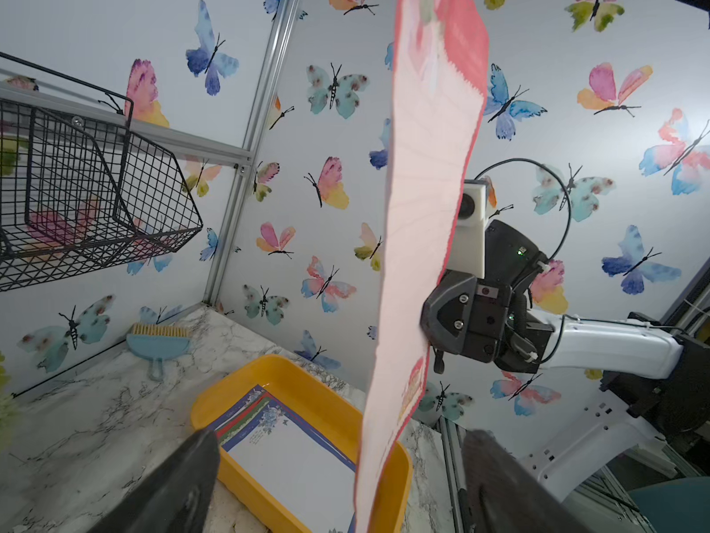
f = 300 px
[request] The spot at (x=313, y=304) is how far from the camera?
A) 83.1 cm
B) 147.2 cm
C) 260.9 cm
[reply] A)
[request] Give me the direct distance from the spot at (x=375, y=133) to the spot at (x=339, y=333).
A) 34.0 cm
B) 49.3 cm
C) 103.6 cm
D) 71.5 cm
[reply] B)
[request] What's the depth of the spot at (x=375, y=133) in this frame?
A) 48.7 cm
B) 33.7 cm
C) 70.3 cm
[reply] C)
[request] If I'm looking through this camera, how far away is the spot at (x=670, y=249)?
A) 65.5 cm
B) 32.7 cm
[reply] A)
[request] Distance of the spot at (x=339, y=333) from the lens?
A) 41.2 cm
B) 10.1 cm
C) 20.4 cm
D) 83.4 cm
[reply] D)
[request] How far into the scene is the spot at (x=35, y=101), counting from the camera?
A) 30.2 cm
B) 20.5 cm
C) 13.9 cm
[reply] A)
